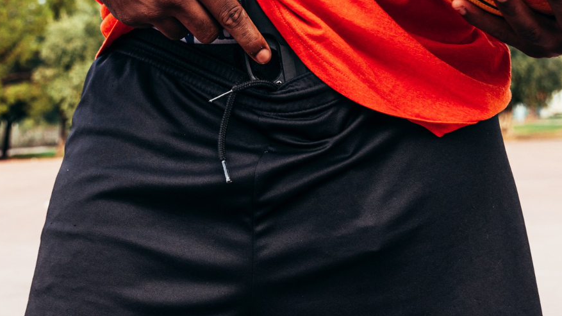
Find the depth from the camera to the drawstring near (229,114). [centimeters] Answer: Around 81 centimeters.
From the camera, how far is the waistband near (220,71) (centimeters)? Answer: Around 82 centimeters.
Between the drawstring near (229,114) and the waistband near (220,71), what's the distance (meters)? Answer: Around 0.04 meters.
